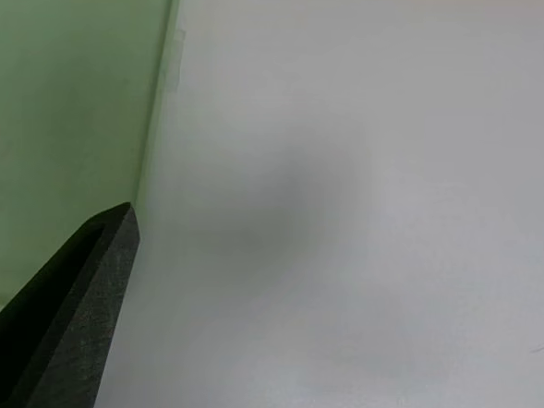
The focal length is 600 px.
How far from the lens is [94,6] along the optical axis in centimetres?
28.7

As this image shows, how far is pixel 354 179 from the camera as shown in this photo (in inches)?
11.02

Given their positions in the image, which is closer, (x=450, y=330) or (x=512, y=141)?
(x=450, y=330)

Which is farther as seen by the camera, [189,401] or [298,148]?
[298,148]

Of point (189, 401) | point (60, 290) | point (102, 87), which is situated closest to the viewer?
point (60, 290)

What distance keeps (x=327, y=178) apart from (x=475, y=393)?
0.120 metres

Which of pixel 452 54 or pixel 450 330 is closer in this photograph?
pixel 450 330

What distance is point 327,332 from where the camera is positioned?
10.40 inches

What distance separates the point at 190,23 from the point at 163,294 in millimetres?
127

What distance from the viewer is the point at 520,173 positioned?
0.938ft

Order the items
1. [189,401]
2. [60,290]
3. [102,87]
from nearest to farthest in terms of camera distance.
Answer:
[60,290]
[189,401]
[102,87]

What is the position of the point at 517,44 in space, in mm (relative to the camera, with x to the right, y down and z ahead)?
(124, -80, 300)

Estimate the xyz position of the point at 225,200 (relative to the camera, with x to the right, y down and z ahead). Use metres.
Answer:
(-0.020, -0.001, 0.274)

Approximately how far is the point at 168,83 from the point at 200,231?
0.070 meters

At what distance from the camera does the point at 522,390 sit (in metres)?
0.264

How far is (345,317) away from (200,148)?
0.331 ft

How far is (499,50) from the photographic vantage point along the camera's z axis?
0.979 ft

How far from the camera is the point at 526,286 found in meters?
0.274

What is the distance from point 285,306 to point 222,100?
100mm

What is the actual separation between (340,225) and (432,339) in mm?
67

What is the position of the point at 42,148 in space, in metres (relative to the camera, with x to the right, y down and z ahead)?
(-0.100, -0.024, 0.272)

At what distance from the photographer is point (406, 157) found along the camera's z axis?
0.930ft

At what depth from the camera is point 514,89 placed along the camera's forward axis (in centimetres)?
29.5
